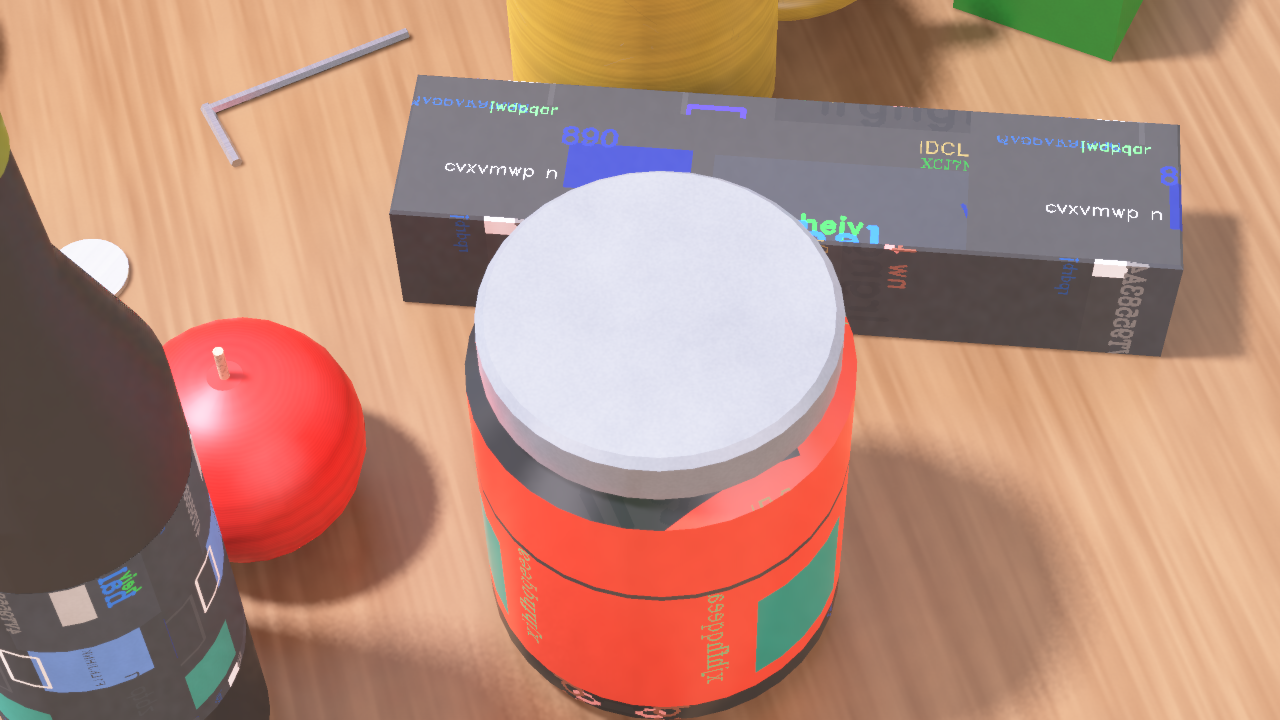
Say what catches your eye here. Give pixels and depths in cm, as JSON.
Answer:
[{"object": "jar", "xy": [662, 441], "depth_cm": 51.7}]

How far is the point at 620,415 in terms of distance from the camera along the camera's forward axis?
521 millimetres

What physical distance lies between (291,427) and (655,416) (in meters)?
0.12

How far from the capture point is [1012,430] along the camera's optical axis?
65.2 centimetres

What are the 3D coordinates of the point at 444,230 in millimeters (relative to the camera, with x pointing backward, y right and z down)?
(-651, -51, -34)

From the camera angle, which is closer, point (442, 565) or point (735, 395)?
point (735, 395)

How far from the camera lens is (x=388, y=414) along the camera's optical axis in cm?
65.9

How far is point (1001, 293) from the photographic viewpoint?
0.65 meters

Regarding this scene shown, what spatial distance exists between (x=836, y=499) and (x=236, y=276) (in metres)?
0.20

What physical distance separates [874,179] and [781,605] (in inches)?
5.19

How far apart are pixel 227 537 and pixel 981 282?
202 mm

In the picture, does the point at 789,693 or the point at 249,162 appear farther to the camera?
the point at 249,162

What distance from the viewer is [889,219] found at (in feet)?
2.11

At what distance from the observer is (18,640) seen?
513 millimetres

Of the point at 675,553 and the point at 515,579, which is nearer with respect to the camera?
the point at 675,553

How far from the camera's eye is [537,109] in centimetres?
66.6

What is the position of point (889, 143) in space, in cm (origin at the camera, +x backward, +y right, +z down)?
(-65.7, 6.5, -5.7)

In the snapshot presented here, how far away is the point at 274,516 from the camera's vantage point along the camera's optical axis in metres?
0.60
